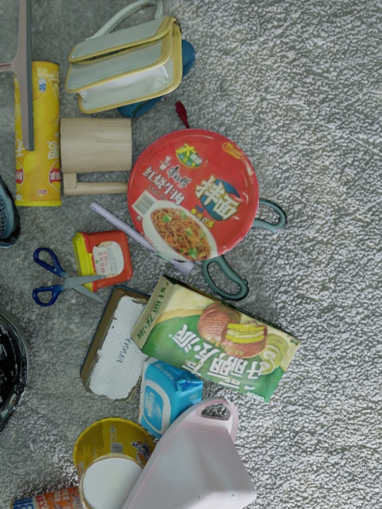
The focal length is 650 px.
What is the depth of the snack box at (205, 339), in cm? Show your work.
Edge pixels: (144, 306), (285, 372)
Physical span across the line of sight: about 23.4 cm
Apparent span = sqrt((285 - 144)^2 + (372 - 306)^2) = 156 px
Depth = focal length * physical span / apparent span = 650 * 23.4 / 156 = 97.5 cm
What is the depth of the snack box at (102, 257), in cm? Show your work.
Edge pixels: (85, 232), (94, 292)
Physical span across the line of sight: about 9.2 cm
Apparent span = sqrt((94 - 85)^2 + (292 - 232)^2) = 61 px
Depth = focal length * physical span / apparent span = 650 * 9.2 / 61 = 98.0 cm
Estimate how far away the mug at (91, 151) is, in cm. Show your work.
Edge pixels: (96, 117), (96, 194)
Physical span across the line of sight: about 11.6 cm
Apparent span = 194 - 117 = 77 px
Depth = focal length * physical span / apparent span = 650 * 11.6 / 77 = 97.9 cm
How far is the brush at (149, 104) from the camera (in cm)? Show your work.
Edge pixels: (193, 46), (125, 117)
Physical span across the line of sight: about 14.6 cm
Apparent span = sqrt((193 - 125)^2 + (117 - 46)^2) = 98 px
Depth = focal length * physical span / apparent span = 650 * 14.6 / 98 = 96.8 cm
